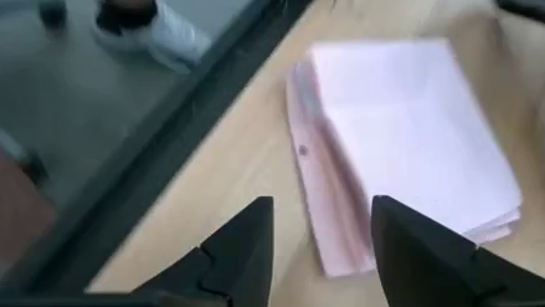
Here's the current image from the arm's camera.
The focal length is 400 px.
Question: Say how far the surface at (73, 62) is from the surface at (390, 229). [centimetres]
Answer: 85.6 cm

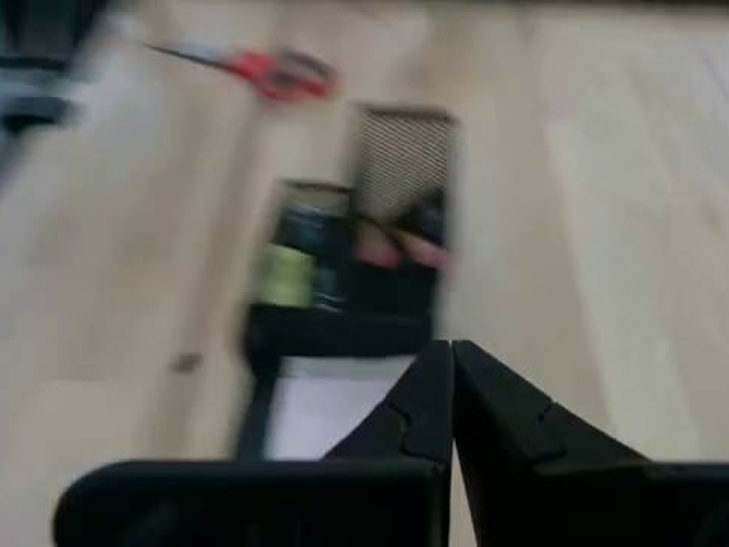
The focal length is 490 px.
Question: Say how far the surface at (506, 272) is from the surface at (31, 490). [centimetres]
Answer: 28.8 cm

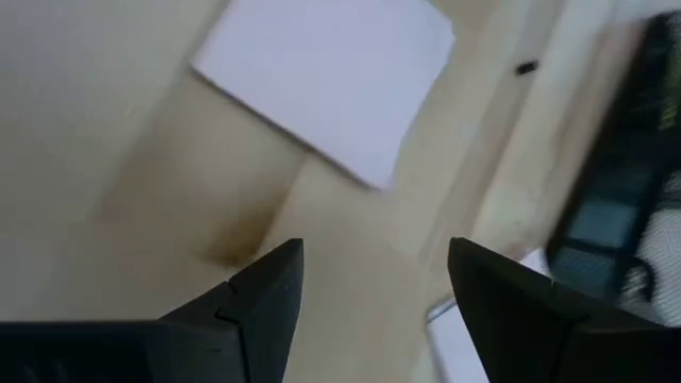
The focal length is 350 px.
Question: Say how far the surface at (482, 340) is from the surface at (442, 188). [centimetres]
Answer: 8.4 cm

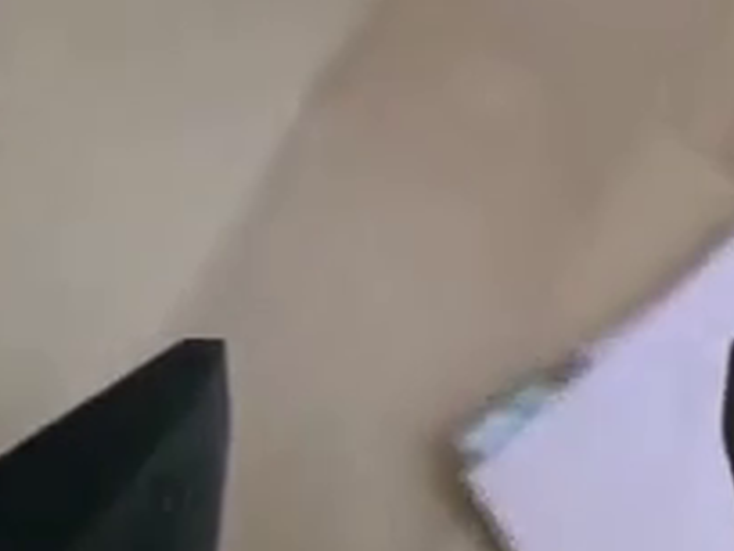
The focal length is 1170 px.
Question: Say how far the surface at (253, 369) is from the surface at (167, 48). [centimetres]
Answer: 4.3 cm

